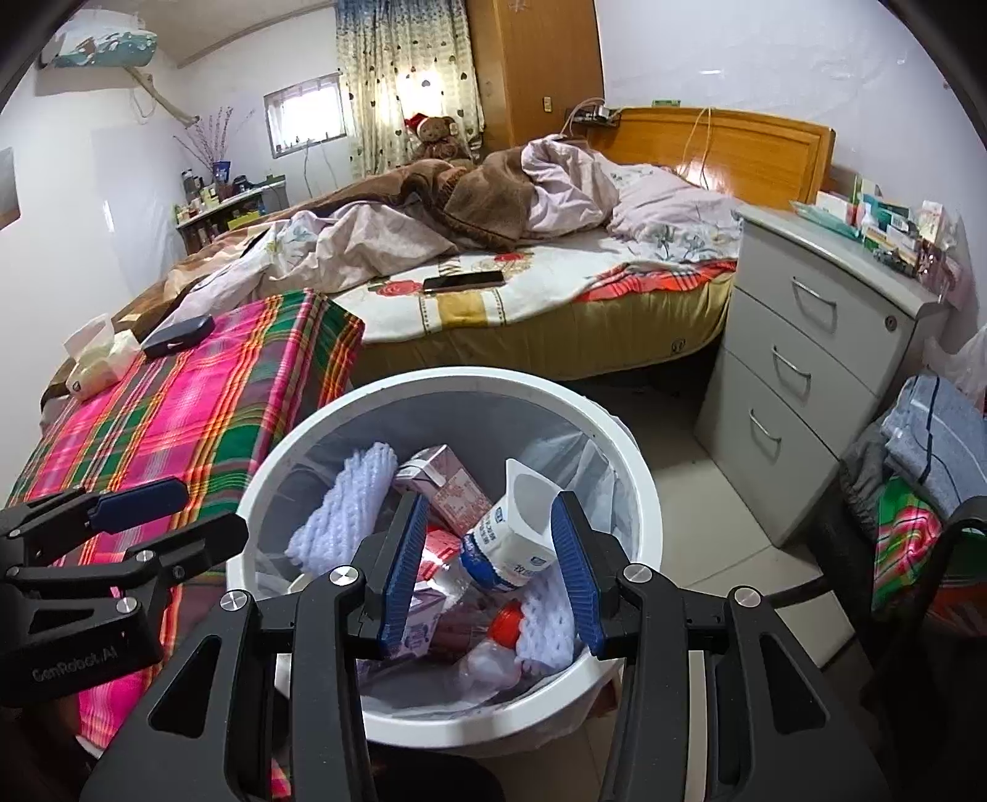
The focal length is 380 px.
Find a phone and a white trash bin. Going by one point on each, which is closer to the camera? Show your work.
Phone: pixel (481, 279), depth ≈ 71.0 cm
White trash bin: pixel (488, 413), depth ≈ 27.7 cm
Comparison: 27.7 < 71.0
Answer: white trash bin
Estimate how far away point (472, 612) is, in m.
0.217
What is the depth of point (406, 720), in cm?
10.8
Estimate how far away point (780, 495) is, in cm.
57.1
